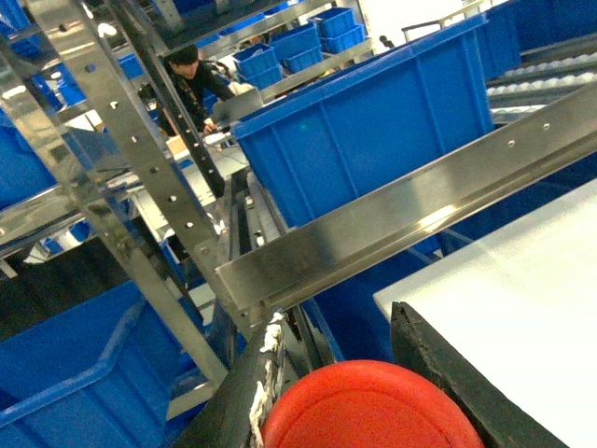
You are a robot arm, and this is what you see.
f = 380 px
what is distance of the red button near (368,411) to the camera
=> It's 6.7 centimeters away.
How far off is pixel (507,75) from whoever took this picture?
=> 105.7 centimeters or so.
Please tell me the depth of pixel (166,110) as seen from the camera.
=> The camera is 110.8 centimeters from pixel (166,110).
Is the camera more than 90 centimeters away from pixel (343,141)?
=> no
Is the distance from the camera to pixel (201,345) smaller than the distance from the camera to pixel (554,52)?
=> yes
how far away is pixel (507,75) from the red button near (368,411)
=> Around 123.4 centimeters.
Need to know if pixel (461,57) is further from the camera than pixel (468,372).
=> yes
